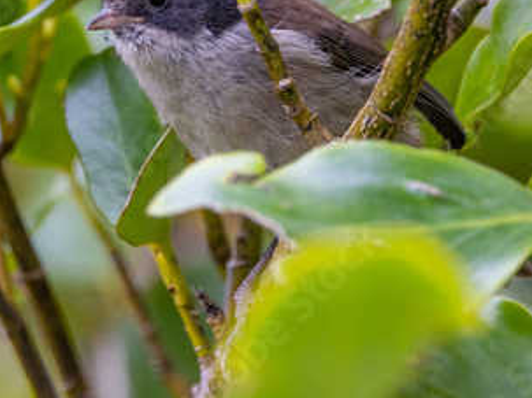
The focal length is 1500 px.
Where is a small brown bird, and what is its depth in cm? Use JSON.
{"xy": [229, 62], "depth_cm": 36.1}
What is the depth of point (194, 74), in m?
0.363
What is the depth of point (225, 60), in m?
0.362
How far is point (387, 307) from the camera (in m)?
0.196
